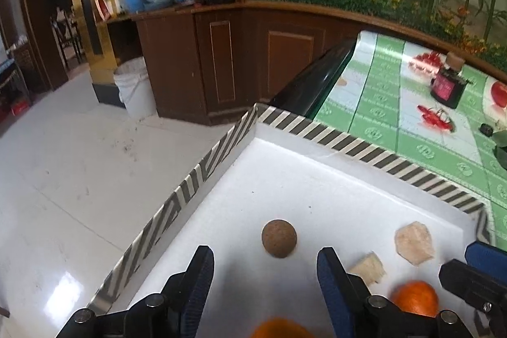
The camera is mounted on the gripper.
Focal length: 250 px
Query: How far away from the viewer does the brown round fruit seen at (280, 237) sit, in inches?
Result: 6.3
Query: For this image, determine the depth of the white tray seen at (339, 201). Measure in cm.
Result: 19.4
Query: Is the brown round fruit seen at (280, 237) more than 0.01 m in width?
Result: yes
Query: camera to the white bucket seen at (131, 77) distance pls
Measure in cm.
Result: 135.8
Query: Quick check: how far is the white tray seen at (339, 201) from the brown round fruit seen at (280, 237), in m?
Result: 0.064
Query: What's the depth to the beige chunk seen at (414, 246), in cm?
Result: 15.8
